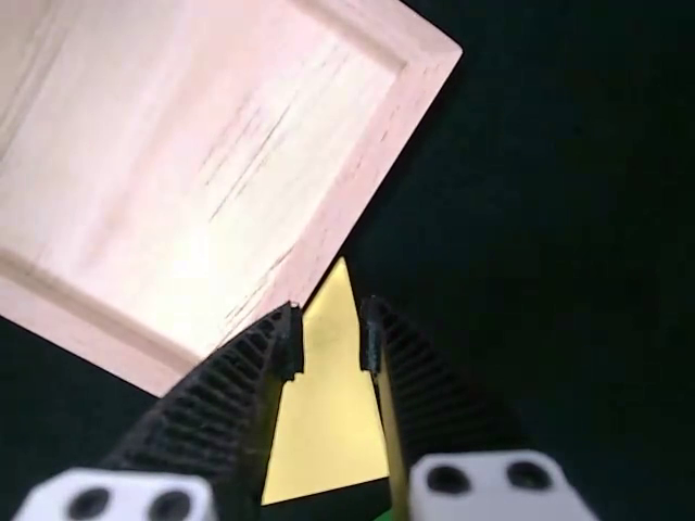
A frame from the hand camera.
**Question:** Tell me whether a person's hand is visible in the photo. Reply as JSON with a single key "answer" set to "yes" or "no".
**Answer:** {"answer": "no"}

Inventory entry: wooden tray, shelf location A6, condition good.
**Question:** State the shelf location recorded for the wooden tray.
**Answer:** Shelf A6

**Question:** distance from camera to the yellow triangle at pixel (327, 424), in meters? Answer in a sentence.
**Answer:** In this image, the depth of the yellow triangle at pixel (327, 424) is roughly 0.155 m.

**Question:** What is the depth value of point (427, 140), in meters? Answer in a sentence.
**Answer:** Point (427, 140) appears at a camera distance of 0.137 m.

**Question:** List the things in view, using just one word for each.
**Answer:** Tray, gripper, triangle, surface

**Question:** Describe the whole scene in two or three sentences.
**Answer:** A gripper with two dark, ridged fingers reaches in from the bottom of the view, with a yellow, pointed flat piece between its fingers. A light wooden tray with raised edges fills the upper left, and the surface around it is very dark. A small bit of green shows at the bottom edge.

**Question:** So how far away from us is point (422, 56) in this picture, in meters? Answer in a sentence.
**Answer:** From where the picture was taken, point (422, 56) is about 0.130 m away.

**Question:** In three-dimensional space, how far apart are point (422, 56) and the yellow triangle at pixel (327, 424), in meters? Answer in a sentence.
**Answer:** In the real scene, point (422, 56) and the yellow triangle at pixel (327, 424) are separated by 0.111 m, point to point.

